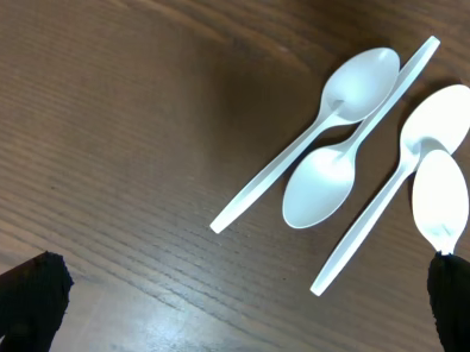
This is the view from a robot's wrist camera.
Which direction, right or left, takes the gripper closer to the white plastic spoon at (440, 193)?
right
Versus the white utensil handle at (356, 234), is the white plastic spoon at (440, 193) further right or further left in the image?
right
